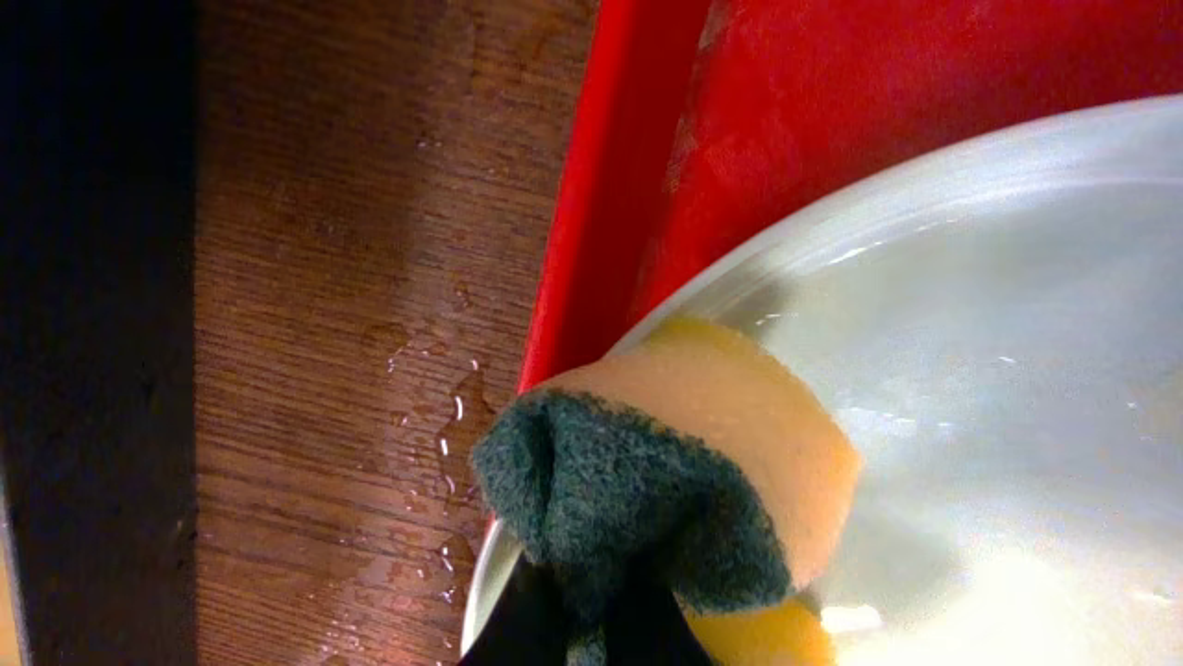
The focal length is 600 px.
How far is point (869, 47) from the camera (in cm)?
8.7
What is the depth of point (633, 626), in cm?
6.1
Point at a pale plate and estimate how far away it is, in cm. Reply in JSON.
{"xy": [958, 295], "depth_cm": 9.2}
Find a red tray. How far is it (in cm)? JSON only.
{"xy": [758, 100], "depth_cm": 9.1}
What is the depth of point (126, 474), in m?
0.103
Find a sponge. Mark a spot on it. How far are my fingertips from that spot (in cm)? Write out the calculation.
Where the fingertips would meet: pixel (588, 547), depth: about 9.5 cm
Sponge: pixel (668, 465), depth: about 7.0 cm
Ahead = object depth - fingertip depth = 7.0 - 9.5 = -2.5 cm
Right of the fingertips: about 1.0 cm
Down from the fingertips: about -1.9 cm
Total distance = sqrt(ahead^2 + right^2 + down^2) = sqrt((-2.5)^2 + 1.0^2 + (-1.9)^2) = 3.3 cm
